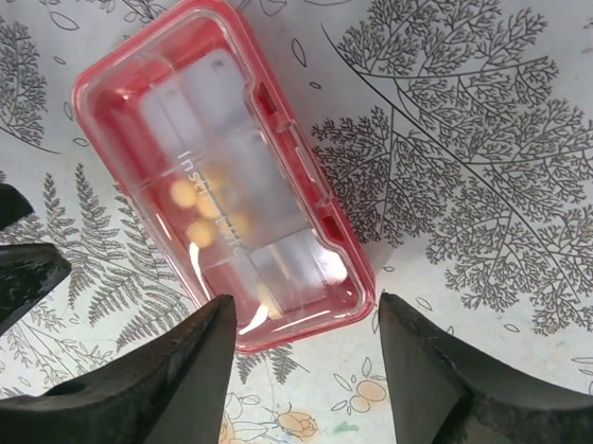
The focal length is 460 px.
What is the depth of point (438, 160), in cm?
15.0
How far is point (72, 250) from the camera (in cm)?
20.8
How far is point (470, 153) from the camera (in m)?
0.147
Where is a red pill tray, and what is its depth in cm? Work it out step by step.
Pixel: (187, 120)
Edge pixels: (140, 32), (304, 336)
Span in the image = √((304 − 140)² + (336 − 32)²) = 345 px
Real span ≈ 11.5 cm
Depth = focal length × real span / span in the image = 460 × 11.5 / 345 = 15.3 cm
